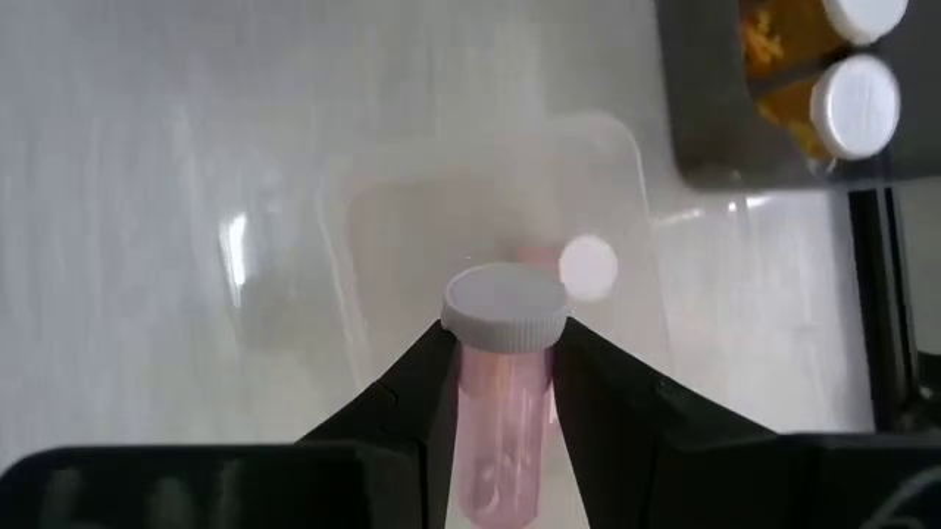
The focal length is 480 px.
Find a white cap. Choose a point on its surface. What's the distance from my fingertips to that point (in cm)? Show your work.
Where the fingertips would meet: pixel (514, 344), depth ≈ 10.9 cm
White cap: pixel (505, 306), depth ≈ 9.4 cm
Ahead = object depth - fingertip depth = 9.4 - 10.9 = -1.5 cm
Right of the fingertips ≈ -0.3 cm
Down from the fingertips ≈ -1.0 cm
Total distance = √(ahead² + right² + down²) = √((-1.5)² + (-0.3)² + (-1.0)²) = 1.8 cm
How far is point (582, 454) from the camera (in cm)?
8.5
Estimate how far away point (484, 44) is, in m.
0.245
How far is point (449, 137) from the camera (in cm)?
24.0
